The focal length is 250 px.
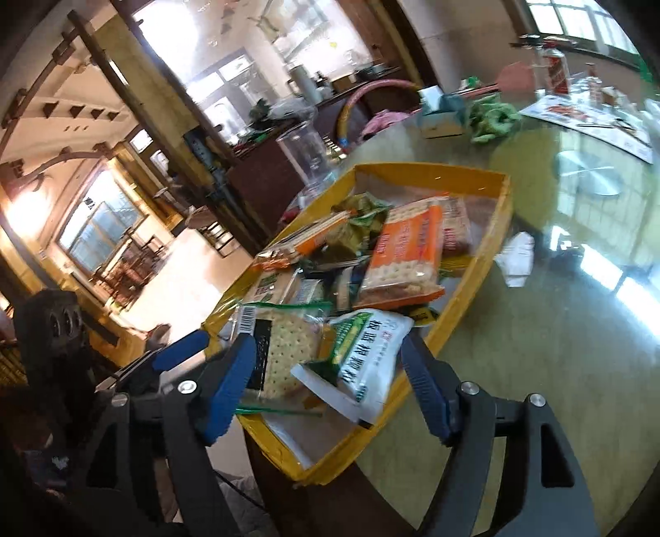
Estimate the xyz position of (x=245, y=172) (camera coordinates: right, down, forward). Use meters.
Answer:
(-0.409, -0.495, 1.149)

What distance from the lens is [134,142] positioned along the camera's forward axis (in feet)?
10.32

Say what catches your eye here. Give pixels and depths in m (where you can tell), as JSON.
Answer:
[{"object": "tissue box", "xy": [441, 111], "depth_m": 0.341}, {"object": "glass-topped round table", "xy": [569, 297]}]

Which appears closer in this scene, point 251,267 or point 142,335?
point 251,267

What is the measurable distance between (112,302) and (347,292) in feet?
16.34

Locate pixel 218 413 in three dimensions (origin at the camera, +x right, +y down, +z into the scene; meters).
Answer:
(-0.036, 0.046, 0.068)

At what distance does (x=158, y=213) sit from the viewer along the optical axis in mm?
3952

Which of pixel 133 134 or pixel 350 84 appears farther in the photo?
pixel 133 134

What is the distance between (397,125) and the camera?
20.29 inches

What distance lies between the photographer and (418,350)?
9.4 centimetres

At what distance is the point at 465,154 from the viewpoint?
320mm

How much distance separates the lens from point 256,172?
3.839ft

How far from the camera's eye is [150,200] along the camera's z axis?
381.0 centimetres

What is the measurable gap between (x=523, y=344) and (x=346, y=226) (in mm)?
191

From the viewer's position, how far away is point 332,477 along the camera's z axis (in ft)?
0.39

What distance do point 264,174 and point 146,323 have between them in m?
2.60

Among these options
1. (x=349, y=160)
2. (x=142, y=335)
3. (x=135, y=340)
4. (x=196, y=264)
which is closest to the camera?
(x=349, y=160)

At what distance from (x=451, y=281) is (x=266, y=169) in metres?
1.20
